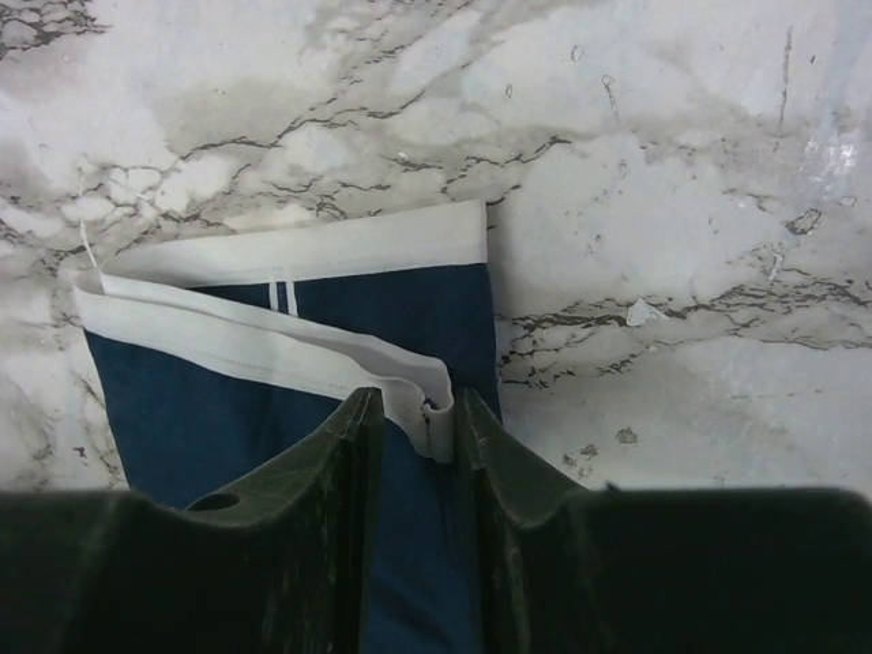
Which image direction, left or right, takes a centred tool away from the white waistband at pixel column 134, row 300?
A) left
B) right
B

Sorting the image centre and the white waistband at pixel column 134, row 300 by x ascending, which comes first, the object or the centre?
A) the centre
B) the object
B

